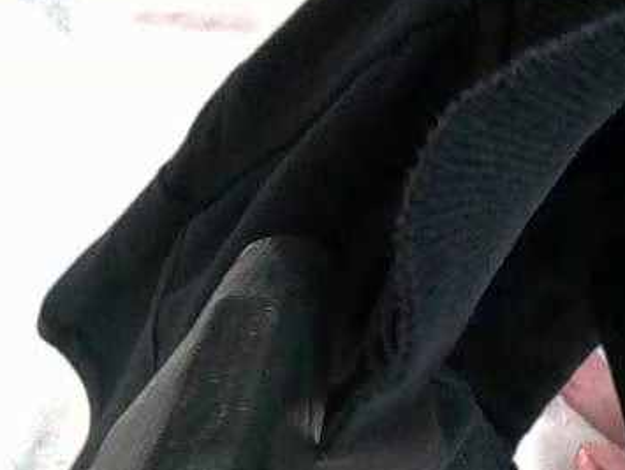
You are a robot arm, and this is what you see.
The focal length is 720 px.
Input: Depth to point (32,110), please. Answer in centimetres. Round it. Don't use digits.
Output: eighty-one centimetres
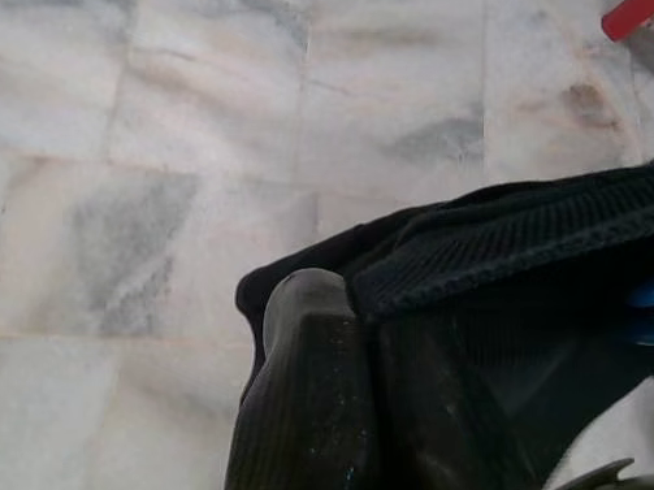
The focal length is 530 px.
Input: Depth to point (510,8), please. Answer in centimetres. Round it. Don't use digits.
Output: one hundred one centimetres
